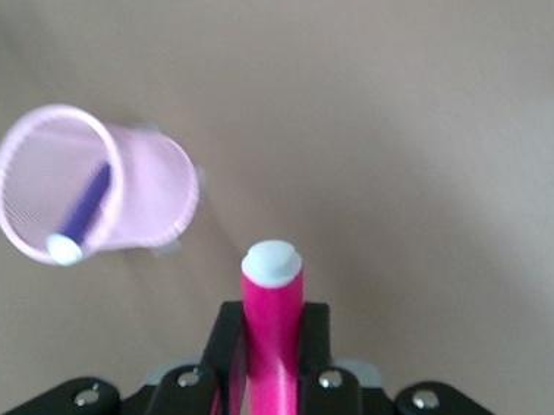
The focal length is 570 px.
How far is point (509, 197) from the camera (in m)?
0.352
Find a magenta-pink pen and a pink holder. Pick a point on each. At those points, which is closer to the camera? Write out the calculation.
Magenta-pink pen: at (273, 272), depth: about 13.7 cm
Pink holder: at (54, 150), depth: about 35.2 cm
Comparison: 13.7 < 35.2
Closer: magenta-pink pen
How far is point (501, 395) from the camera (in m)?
0.339
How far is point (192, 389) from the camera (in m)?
0.114
